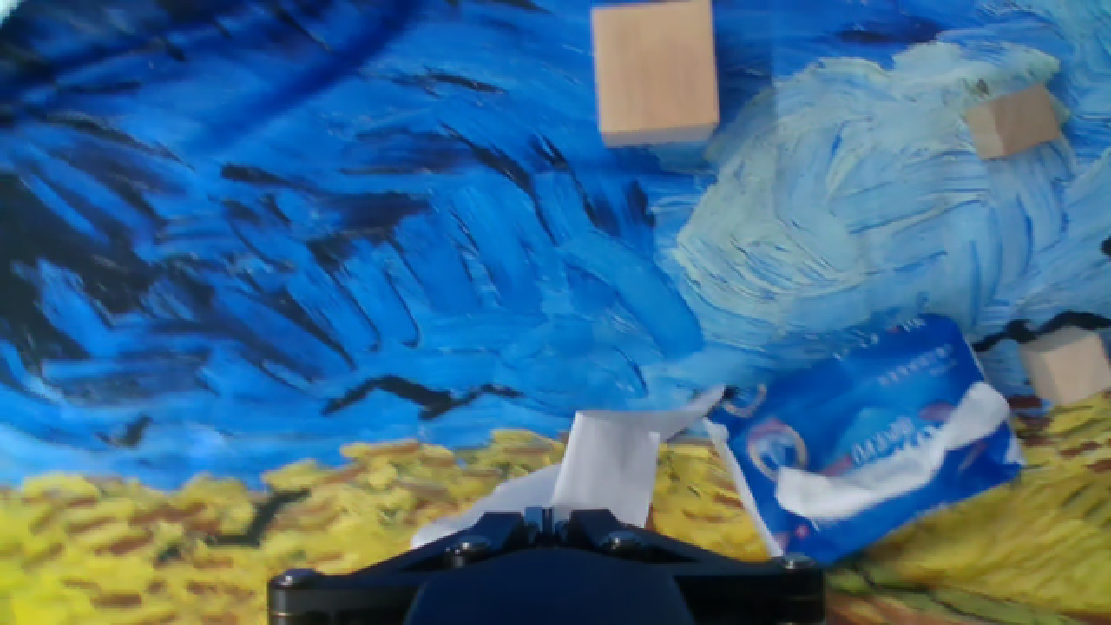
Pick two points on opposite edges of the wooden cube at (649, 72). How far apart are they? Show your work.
Physical size ≈ 5.9 cm
Opposite edges: (595, 77), (714, 68)
Size in the image = √((714 - 595)² + (77 - 68)²) = 119 px
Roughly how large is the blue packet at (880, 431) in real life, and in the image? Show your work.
Physical size ≈ 13.3 cm
Opposite edges: (742, 497), (984, 383)
Size in the image = √((984 - 742)² + (497 - 383)²) = 268 px
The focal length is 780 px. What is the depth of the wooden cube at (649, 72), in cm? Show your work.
Distance from the camera = focal length × physical size / size in the image = 780 × 5.9 / 119 = 38.7 cm
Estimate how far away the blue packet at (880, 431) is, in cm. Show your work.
Distance from the camera = focal length × physical size / size in the image = 780 × 13.3 / 268 = 38.7 cm
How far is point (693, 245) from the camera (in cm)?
45.0
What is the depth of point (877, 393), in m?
0.407
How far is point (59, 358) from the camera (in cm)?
47.9
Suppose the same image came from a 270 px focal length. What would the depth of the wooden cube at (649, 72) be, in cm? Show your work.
Distance from the camera = focal length × physical size / size in the image = 270 × 5.9 / 119 = 13.4 cm
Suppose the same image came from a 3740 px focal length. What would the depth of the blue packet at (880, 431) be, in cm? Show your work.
Distance from the camera = focal length × physical size / size in the image = 3740 × 13.3 / 268 = 185.6 cm
